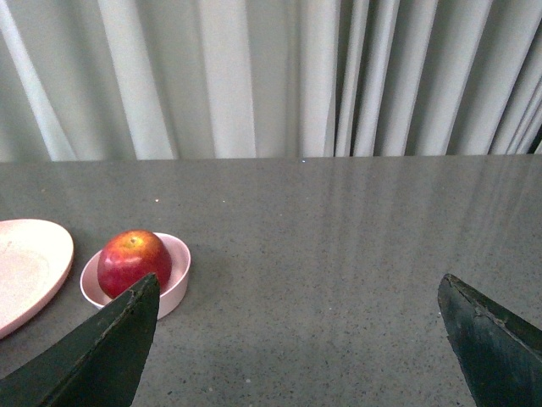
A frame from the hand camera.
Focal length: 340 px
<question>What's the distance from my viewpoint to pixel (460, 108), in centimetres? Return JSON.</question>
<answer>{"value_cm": 67.6}</answer>
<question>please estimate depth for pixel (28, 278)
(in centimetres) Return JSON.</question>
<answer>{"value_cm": 42.7}</answer>
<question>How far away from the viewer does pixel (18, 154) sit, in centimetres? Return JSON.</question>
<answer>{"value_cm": 74.8}</answer>
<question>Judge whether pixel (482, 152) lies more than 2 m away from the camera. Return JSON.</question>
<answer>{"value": false}</answer>
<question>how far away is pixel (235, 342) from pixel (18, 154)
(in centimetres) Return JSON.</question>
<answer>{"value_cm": 71.1}</answer>
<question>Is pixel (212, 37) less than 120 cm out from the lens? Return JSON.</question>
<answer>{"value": true}</answer>
